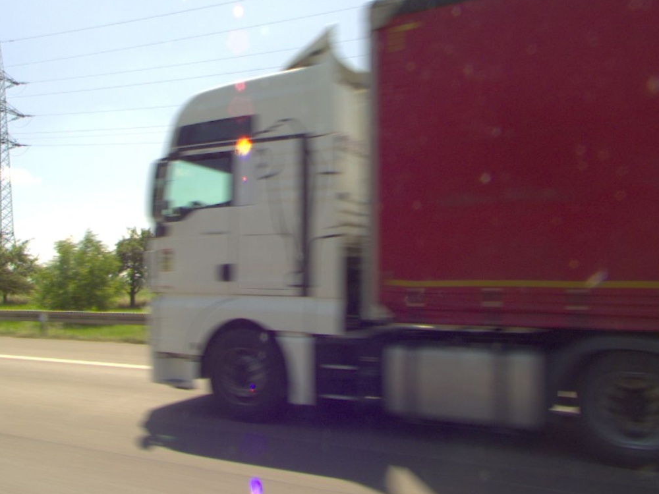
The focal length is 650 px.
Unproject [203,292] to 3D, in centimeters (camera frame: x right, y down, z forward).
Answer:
(-145, 50, 733)

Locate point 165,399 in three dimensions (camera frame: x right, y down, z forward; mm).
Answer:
(-2051, 1836, 7858)

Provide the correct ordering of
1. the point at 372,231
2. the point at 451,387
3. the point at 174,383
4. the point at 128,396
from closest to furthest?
the point at 451,387 < the point at 372,231 < the point at 128,396 < the point at 174,383

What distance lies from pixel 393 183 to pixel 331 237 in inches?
31.3

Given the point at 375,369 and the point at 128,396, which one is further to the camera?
the point at 128,396

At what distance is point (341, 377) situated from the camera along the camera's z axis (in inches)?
253

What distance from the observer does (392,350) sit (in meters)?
6.30

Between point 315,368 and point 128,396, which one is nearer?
point 315,368

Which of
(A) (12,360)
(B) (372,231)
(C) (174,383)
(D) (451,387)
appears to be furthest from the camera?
(A) (12,360)

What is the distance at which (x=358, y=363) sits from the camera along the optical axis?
6316 mm

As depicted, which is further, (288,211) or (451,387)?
(288,211)

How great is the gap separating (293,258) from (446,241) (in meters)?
1.55

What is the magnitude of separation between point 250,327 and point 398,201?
2.10 m

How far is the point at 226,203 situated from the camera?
713cm

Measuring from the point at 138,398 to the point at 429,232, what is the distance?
14.1ft

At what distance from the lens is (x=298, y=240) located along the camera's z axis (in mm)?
6637

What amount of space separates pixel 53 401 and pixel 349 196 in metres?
4.48

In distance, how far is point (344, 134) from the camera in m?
6.53

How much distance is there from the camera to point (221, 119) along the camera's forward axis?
7187mm

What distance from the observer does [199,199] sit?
6849 millimetres

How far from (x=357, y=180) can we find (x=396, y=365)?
1.76 meters

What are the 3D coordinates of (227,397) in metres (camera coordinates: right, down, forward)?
(-1.33, 1.87, 8.21)

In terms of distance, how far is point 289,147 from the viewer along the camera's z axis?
6639 mm
